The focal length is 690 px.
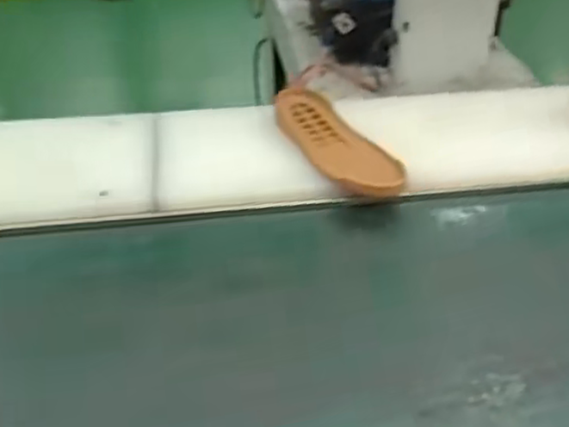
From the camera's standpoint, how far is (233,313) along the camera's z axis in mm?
913

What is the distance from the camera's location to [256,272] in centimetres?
93.8

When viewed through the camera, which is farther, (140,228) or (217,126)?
(217,126)

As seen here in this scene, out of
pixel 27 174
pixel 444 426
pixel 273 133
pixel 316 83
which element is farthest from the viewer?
pixel 316 83

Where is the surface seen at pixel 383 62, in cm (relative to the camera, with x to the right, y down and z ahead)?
(17.8, -27.2, 123.4)

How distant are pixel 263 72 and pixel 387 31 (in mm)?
898

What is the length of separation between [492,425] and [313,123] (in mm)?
535

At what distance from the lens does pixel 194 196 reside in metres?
0.966

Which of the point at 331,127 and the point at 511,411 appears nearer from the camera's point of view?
the point at 511,411

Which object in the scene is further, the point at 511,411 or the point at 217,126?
the point at 217,126

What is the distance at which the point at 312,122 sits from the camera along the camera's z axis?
3.443 ft

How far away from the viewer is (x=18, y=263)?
883 mm

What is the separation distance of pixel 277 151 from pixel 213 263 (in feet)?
0.637

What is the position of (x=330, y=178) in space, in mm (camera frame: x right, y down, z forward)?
(64, -48, 940)

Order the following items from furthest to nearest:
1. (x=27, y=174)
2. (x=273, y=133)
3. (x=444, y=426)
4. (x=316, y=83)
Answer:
1. (x=316, y=83)
2. (x=273, y=133)
3. (x=27, y=174)
4. (x=444, y=426)

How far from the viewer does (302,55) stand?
4.751 feet

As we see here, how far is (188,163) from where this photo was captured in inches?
39.00

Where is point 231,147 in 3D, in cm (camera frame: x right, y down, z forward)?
(-7.8, -9.7, 101.6)

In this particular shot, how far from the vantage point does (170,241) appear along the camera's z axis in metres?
0.940

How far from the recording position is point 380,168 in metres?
0.945

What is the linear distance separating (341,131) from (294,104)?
9.2 cm

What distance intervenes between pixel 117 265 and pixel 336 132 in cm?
36.9

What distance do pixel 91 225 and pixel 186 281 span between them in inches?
6.28
